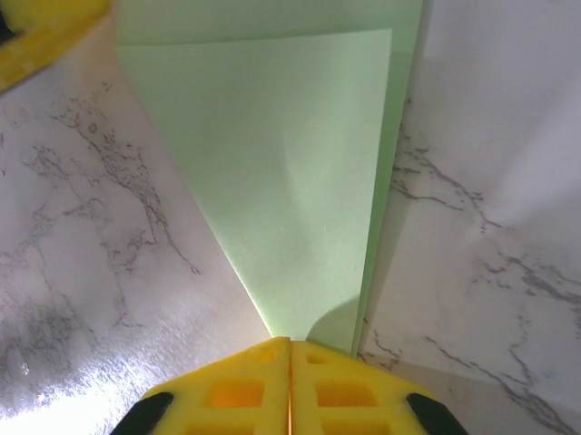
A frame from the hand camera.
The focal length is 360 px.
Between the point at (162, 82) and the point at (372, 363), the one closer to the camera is the point at (372, 363).
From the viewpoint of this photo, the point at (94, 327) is 5.7 inches away.
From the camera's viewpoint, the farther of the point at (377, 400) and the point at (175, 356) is the point at (175, 356).
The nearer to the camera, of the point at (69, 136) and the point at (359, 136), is the point at (359, 136).
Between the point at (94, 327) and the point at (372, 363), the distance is 4.6 inches.
